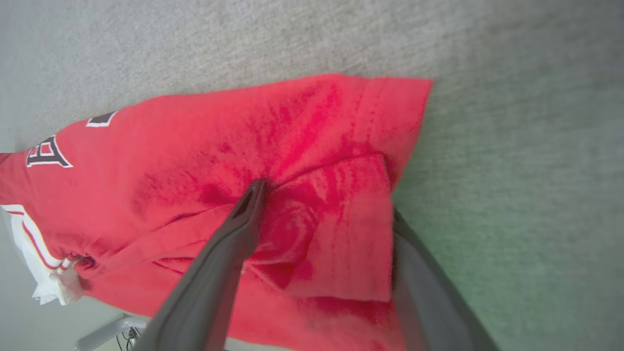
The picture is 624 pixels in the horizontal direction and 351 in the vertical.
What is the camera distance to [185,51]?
0.108 metres

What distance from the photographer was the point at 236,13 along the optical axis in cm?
9.3

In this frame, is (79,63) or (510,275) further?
(79,63)

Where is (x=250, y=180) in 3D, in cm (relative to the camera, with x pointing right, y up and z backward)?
(-2.7, -0.4, -10.6)

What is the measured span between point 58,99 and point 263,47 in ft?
0.672

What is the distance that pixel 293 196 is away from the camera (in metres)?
0.097

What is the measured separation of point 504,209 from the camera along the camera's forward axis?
0.073 m

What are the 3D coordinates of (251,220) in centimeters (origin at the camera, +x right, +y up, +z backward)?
(-2.0, -1.7, -8.4)

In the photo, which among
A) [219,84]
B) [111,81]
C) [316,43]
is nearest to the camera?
[316,43]

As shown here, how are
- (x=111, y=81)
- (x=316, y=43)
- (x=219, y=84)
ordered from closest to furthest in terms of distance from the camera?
(x=316, y=43) < (x=219, y=84) < (x=111, y=81)

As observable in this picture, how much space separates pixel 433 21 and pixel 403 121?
0.097 ft

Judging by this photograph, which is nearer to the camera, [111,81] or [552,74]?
[552,74]

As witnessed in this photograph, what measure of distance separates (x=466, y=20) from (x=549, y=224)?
65 millimetres

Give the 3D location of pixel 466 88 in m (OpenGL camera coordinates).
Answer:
(0.046, 0.025, -0.069)

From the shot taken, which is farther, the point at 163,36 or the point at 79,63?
the point at 79,63

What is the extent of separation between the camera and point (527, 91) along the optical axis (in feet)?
0.206

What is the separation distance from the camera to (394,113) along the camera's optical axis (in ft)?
0.245

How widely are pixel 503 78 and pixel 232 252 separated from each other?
94 mm

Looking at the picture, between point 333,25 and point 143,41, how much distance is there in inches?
4.12

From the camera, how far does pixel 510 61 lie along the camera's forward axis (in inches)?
2.48

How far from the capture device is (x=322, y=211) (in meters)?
0.091

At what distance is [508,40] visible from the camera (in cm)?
6.2

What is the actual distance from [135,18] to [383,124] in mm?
138
